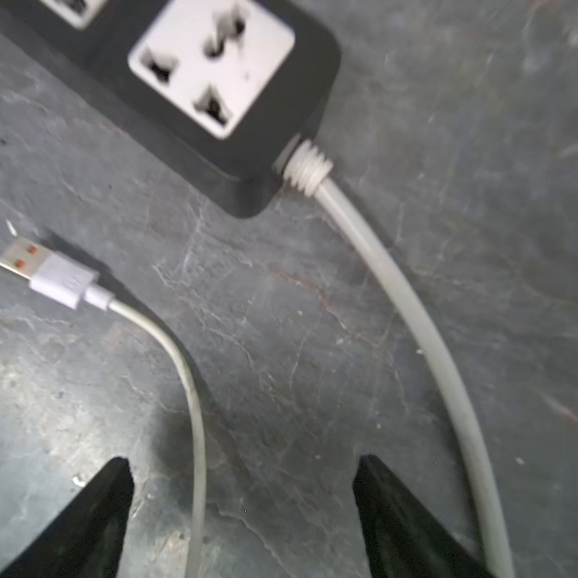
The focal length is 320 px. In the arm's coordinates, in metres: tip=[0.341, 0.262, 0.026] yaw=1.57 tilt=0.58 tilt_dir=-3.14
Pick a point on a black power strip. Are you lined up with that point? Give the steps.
Black power strip: pixel (226, 165)
Spot straight below the gripper: (247, 452)
Offset right in the image ≈ -0.005 m
Offset up in the image ≈ 0.080 m
Image right, in the arm's axes = (cos(yaw), sin(yaw)) = (cos(1.57), sin(1.57)) = (0.001, 1.000)
Image up, in the arm's axes = (-sin(yaw), cos(yaw)) = (-1.000, 0.001)
Move = offset right × image right + offset up × image up = -0.005 × (0.001, 1.000) + 0.080 × (-1.000, 0.001) = (-0.080, -0.005) m
Target = tip + move = (0.341, 0.262) + (-0.080, -0.005) = (0.261, 0.257) m
Distance to move = √((-0.080)² + (-0.005)²) = 0.080 m
Lined up (within 0.02 m)? 0.080 ≥ 0.02, so no
